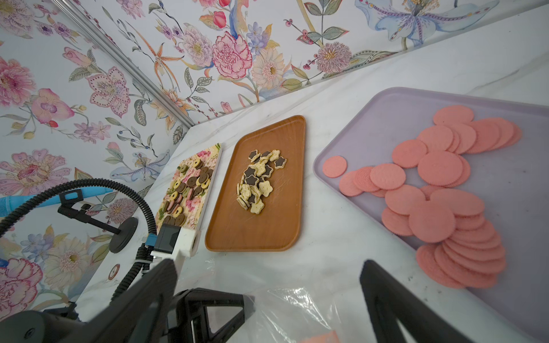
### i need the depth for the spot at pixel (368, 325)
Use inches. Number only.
8.3

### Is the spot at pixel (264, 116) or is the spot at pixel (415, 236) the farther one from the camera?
spot at pixel (264, 116)

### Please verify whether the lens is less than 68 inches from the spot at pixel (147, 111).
yes

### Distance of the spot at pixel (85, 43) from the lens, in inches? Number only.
26.7

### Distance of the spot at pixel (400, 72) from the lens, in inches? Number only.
15.6

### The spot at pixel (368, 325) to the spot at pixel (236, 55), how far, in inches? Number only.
25.7

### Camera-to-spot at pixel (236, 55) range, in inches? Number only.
23.6

